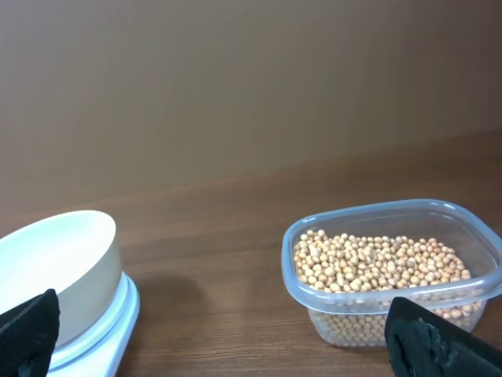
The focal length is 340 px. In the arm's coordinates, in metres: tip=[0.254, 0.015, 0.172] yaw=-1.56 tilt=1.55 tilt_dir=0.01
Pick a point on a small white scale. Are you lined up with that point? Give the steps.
Small white scale: pixel (107, 330)
Spot straight below the gripper: below the image
Offset right in the image ~ -0.149 m
Offset up in the image ~ 0.156 m
Image right, in the arm's axes = (cos(yaw), sin(yaw)) = (cos(-1.56), sin(-1.56)) = (0.011, -1.000)
Image up, in the arm's axes = (-sin(yaw), cos(yaw)) = (1.000, 0.011)
Move = offset right * image right + offset up * image up = -0.149 * (0.011, -1.000) + 0.156 * (1.000, 0.011) = (0.154, 0.151) m
Target = tip + move = (0.254, 0.015) + (0.154, 0.151) = (0.408, 0.166) m
Distance to move = sqrt(0.154**2 + 0.151**2) = 0.216 m
Lined up (within 0.02 m)? 0.216 >= 0.02, so no
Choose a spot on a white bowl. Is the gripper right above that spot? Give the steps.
White bowl: pixel (39, 273)
Spot straight below the gripper: below the image
Offset right in the image ~ -0.249 m
Offset up in the image ~ 0.235 m
Image right, in the arm's axes = (cos(yaw), sin(yaw)) = (cos(-1.56), sin(-1.56)) = (0.011, -1.000)
Image up, in the arm's axes = (-sin(yaw), cos(yaw)) = (1.000, 0.011)
Move = offset right * image right + offset up * image up = -0.249 * (0.011, -1.000) + 0.235 * (1.000, 0.011) = (0.232, 0.252) m
Target = tip + move = (0.254, 0.015) + (0.232, 0.252) = (0.486, 0.267) m
Distance to move = sqrt(0.232**2 + 0.252**2) = 0.343 m
Lined up (within 0.02 m)? 0.343 >= 0.02, so no
